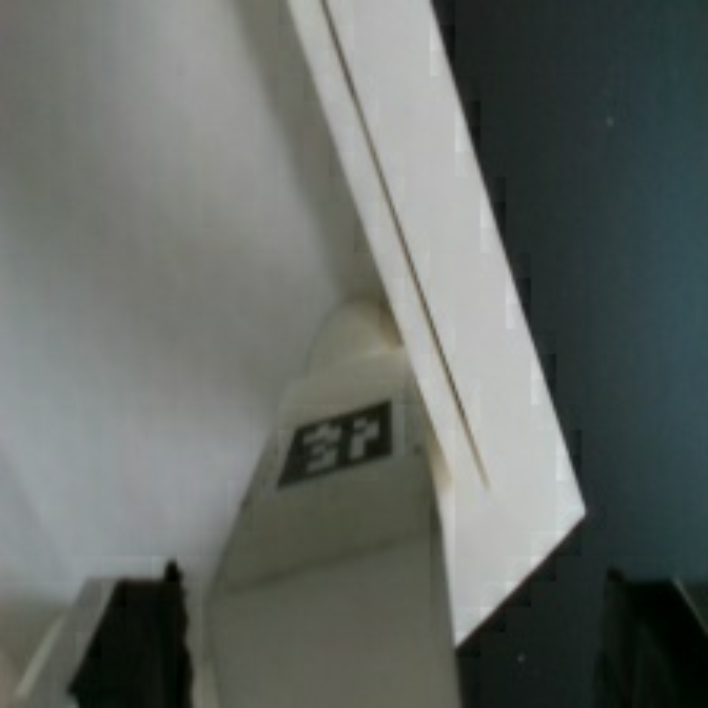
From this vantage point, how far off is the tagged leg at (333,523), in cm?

9.1 cm

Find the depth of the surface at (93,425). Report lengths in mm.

160 mm

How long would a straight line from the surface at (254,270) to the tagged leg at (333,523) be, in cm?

7.3 cm

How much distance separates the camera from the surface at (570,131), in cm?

14.9 cm

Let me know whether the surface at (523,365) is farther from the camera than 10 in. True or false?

false

